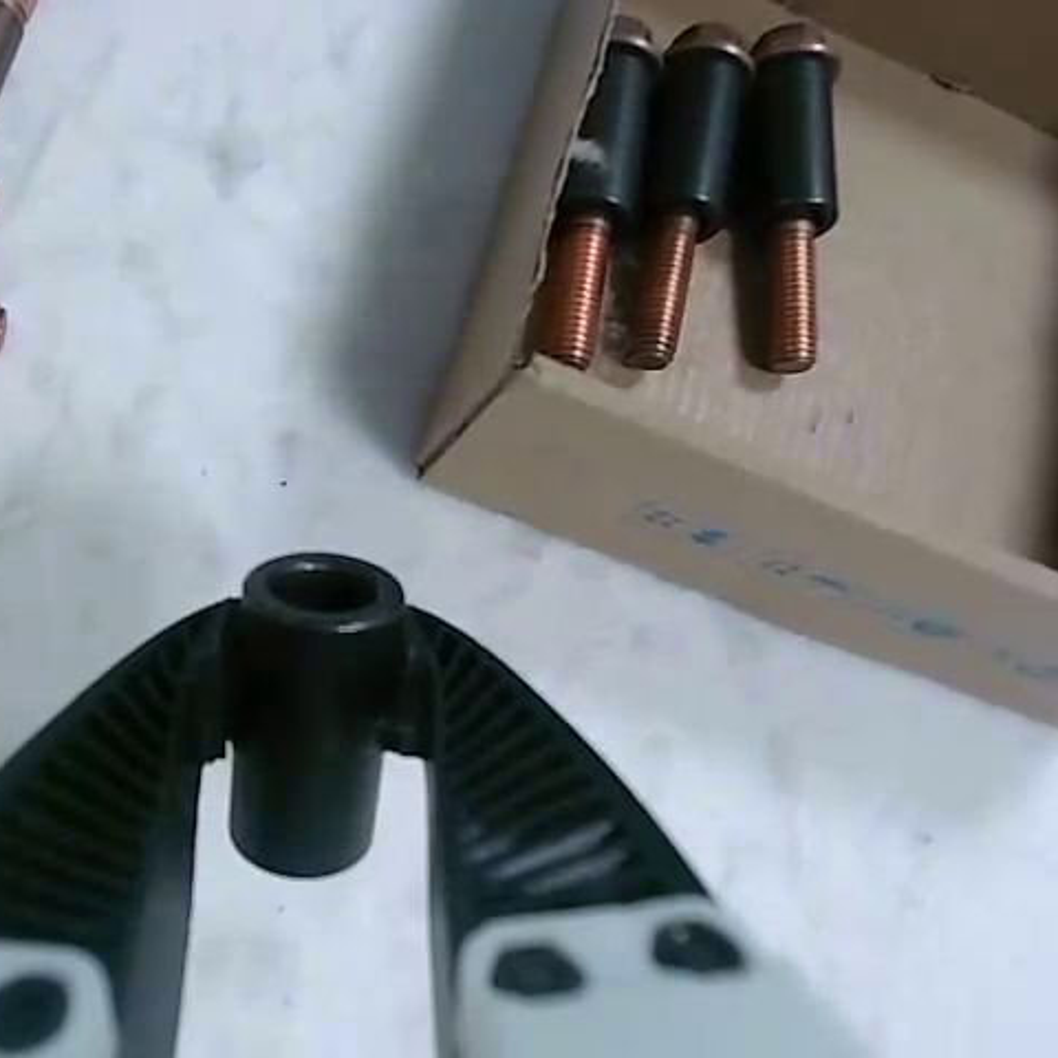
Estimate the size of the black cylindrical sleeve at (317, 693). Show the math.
Physical size ≈ 4.2 cm
Edge pixels: (317, 556), (317, 876)
Apparent size = 876 - 556 = 320 px
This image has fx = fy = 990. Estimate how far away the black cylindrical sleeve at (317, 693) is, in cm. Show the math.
Distance from the camera = focal length * physical size / apparent size = 990 * 4.2 / 320 = 13.0 cm
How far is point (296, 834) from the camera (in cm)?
12.7
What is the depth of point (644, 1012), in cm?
7.3
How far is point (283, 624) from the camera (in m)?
0.117
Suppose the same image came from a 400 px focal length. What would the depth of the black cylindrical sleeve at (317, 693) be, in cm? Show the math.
Distance from the camera = focal length * physical size / apparent size = 400 * 4.2 / 320 = 5.2 cm
